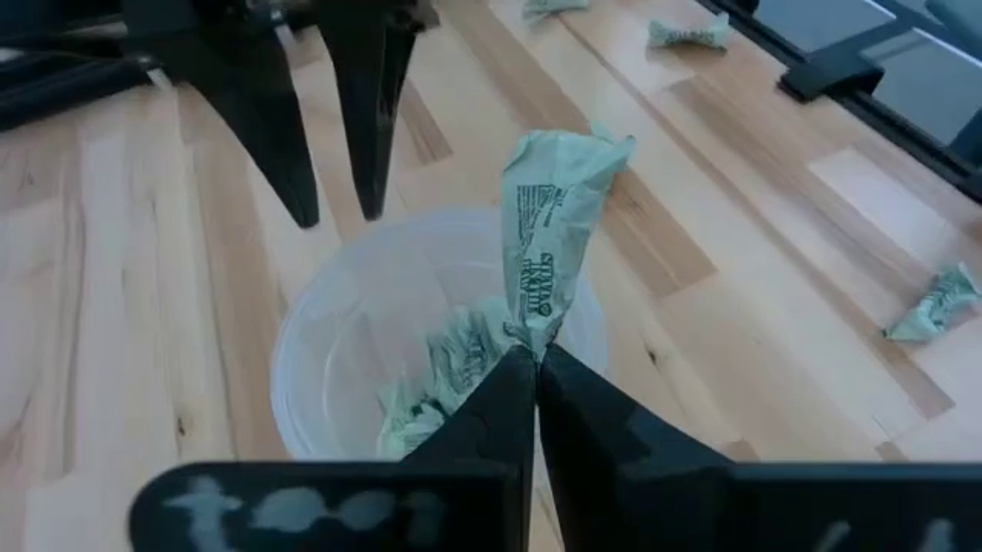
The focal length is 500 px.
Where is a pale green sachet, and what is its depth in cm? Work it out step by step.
Location: (563, 166)
Endpoints: (502, 214), (585, 248)
Apparent size = √((585 - 502)² + (248 - 214)²) = 90 px
True size ≈ 1.9 cm
Distance from the camera = focal length × true size / apparent size = 500 × 1.9 / 90 = 10.6 cm
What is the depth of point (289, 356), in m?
0.16
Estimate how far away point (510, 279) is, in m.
0.10
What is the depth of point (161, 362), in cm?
26.5
